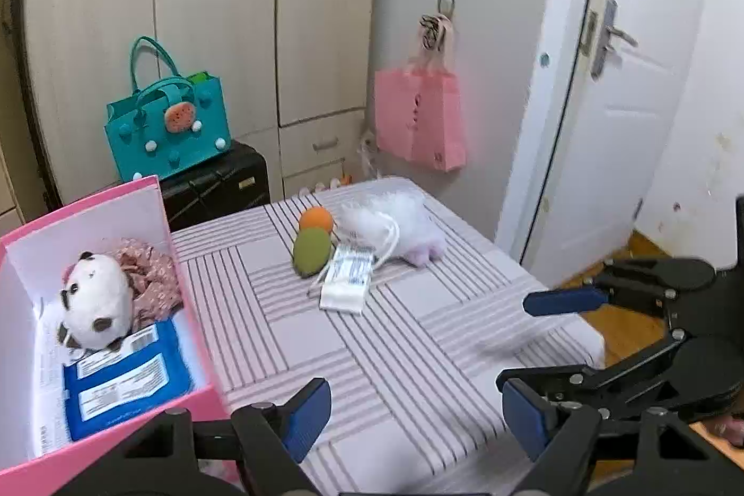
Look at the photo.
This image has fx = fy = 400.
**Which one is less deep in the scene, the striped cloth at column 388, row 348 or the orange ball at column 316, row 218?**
The striped cloth is closer to the camera.

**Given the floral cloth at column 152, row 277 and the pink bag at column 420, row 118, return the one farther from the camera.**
The farther one is the pink bag.

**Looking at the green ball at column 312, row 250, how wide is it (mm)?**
Around 39 millimetres, I'd say.

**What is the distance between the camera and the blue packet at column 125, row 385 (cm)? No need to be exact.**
The depth is 26 centimetres.

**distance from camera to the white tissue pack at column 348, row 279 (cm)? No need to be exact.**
38 centimetres from the camera.

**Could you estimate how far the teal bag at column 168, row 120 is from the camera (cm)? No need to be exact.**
Its depth is about 69 centimetres.

